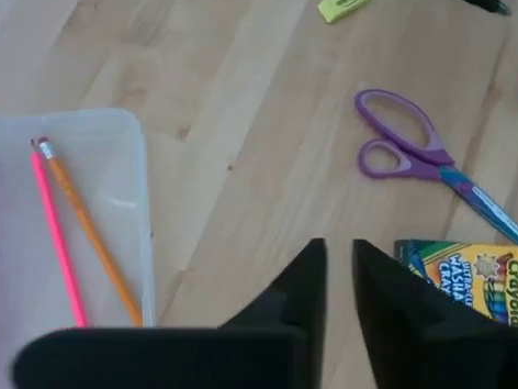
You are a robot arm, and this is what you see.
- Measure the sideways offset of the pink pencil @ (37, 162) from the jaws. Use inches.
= left 9.0
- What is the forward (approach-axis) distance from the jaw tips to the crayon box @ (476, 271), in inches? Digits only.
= 5.6
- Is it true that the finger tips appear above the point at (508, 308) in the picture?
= yes
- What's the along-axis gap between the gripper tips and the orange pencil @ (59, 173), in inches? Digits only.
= 6.8
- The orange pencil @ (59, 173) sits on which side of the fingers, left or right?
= left
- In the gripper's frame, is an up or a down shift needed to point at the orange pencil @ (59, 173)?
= down
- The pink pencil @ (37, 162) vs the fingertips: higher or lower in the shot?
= higher
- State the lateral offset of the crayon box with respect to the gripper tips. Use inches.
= right 4.7
